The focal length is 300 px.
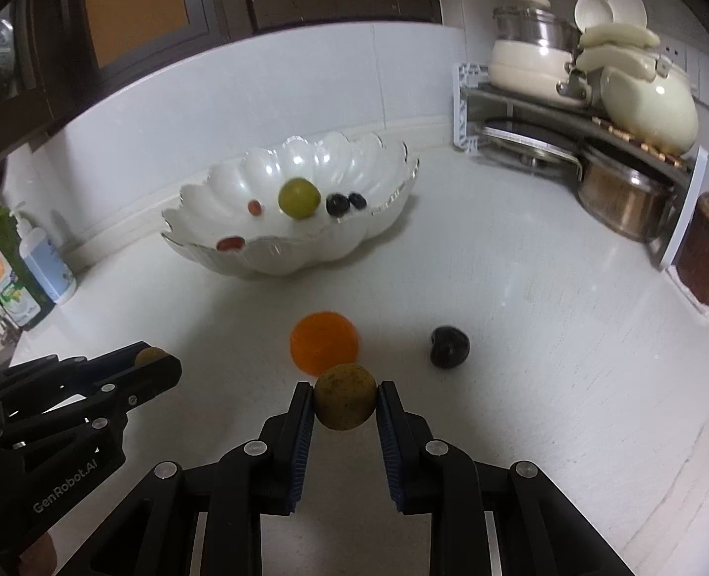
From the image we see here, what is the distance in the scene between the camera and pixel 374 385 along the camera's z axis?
113 millimetres

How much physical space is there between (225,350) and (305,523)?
0.487 ft

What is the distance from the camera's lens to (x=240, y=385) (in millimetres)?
201

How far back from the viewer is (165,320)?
0.858ft

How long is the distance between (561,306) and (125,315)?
17.52 inches

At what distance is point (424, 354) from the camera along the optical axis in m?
0.205

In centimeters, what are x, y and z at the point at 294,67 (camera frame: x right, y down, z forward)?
(-8.6, -33.3, 36.3)

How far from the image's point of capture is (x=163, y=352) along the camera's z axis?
139mm

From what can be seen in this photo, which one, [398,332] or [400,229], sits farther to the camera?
[400,229]

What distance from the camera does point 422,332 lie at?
0.219m

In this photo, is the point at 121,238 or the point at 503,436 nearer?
the point at 503,436

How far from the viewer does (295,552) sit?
11.6 centimetres

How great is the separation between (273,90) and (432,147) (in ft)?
0.992

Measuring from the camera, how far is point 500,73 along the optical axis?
0.329 m

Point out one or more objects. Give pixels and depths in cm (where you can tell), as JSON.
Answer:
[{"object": "dark plum", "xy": [449, 347], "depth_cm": 18.3}, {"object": "kettle", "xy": [651, 107]}, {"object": "white scalloped bowl", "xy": [291, 258], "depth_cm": 23.4}, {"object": "similar brown-yellow fruit", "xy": [345, 396], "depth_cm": 10.6}]

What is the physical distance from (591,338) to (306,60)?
49.5 centimetres

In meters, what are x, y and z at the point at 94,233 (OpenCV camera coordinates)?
(-0.445, -0.104, 0.377)

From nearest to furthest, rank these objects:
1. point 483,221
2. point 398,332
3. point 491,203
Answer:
point 398,332 < point 483,221 < point 491,203
